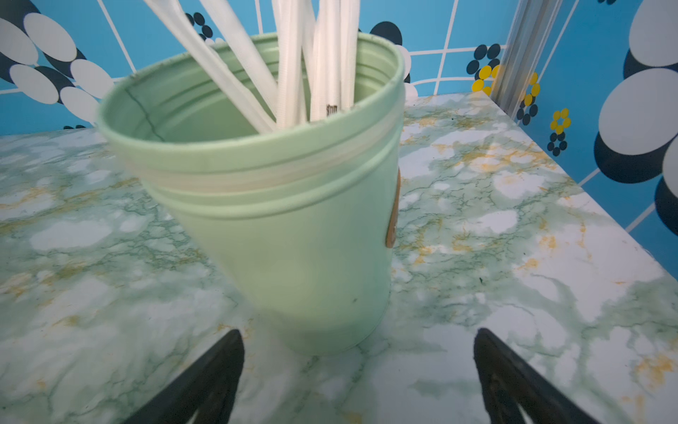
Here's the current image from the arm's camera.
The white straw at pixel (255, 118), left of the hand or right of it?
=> Aligning the TCP with the white straw at pixel (255, 118) requires a shift to the left.
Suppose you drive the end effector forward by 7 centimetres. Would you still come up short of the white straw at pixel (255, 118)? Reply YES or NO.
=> NO
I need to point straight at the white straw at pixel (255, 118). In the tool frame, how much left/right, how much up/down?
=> The sideways and vertical offset from the gripper's axis to the white straw at pixel (255, 118) is 4.6 centimetres to the left and 7.4 centimetres up.
